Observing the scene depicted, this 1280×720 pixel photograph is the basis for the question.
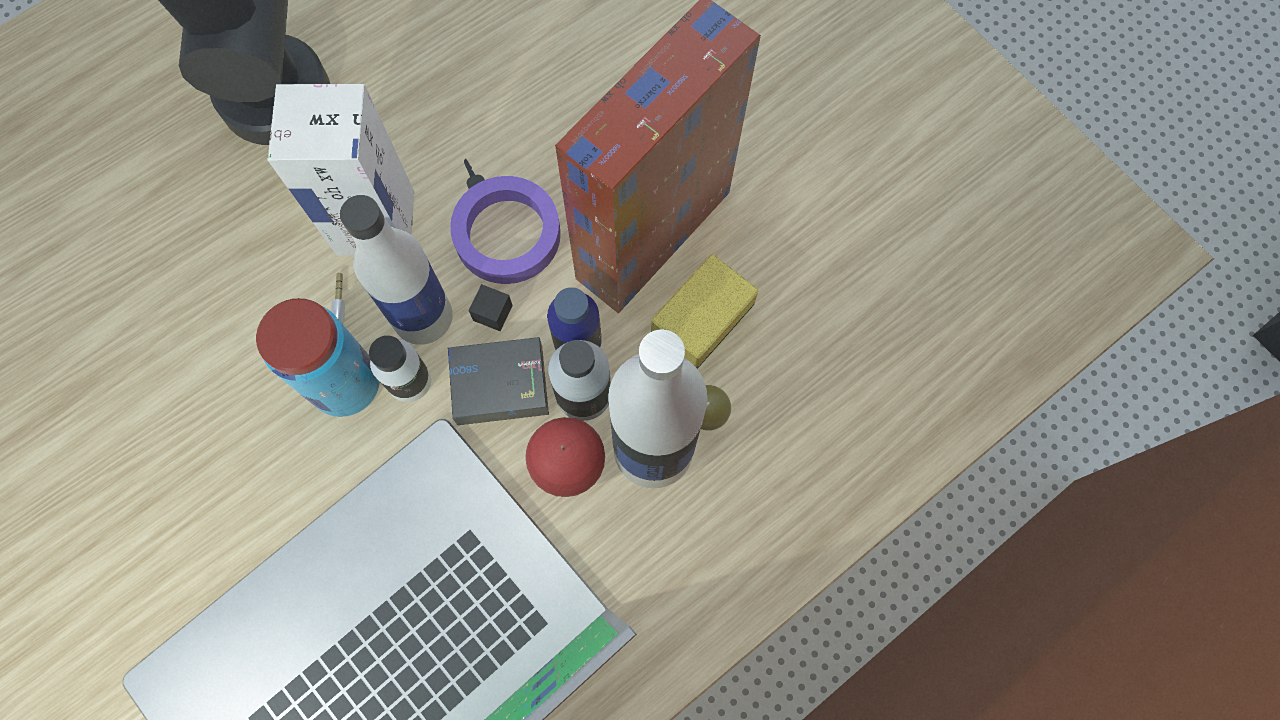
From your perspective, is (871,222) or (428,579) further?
(871,222)

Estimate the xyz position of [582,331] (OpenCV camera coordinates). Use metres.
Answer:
(-0.052, -0.026, 0.882)

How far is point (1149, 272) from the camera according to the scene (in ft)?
3.23

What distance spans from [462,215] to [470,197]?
0.069ft

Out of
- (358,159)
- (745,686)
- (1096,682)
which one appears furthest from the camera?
(745,686)

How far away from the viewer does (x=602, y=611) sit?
0.87m

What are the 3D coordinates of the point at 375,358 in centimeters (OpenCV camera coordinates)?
(-23.1, -0.1, 85.7)

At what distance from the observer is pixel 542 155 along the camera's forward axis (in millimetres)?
1021

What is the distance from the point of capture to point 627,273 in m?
0.90

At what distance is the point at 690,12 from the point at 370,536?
20.95 inches

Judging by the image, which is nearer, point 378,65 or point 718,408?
point 718,408

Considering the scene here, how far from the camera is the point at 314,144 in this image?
0.80 metres

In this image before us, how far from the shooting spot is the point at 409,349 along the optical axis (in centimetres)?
88.1

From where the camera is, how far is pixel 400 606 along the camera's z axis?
2.860 feet

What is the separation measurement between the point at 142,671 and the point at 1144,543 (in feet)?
3.00

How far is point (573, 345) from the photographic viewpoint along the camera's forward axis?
835mm

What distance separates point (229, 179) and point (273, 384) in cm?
23.1
